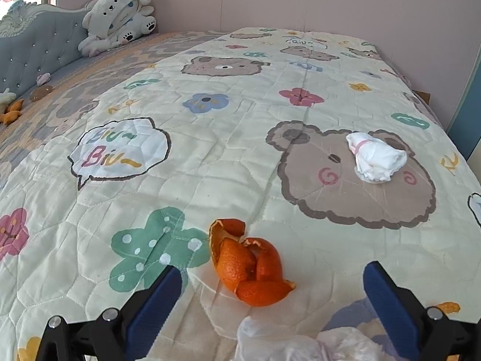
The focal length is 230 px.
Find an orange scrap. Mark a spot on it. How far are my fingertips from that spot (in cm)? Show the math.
Where the fingertips would meet: at (271, 261), depth ≈ 13.1 cm
Orange scrap: at (248, 265), depth ≈ 14.3 cm
Forward = object depth - fingertip depth = 14.3 - 13.1 = 1.2 cm
Right of the fingertips ≈ -1.5 cm
Down from the fingertips ≈ 0.6 cm
Total distance = sqrt(forward^2 + right^2 + down^2) = sqrt(1.2^2 + (-1.5)^2 + 0.6^2) = 2.0 cm
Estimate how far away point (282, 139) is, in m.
0.28
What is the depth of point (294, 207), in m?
0.21
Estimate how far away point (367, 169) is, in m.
0.24
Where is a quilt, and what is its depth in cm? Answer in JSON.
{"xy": [238, 125], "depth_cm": 30.2}
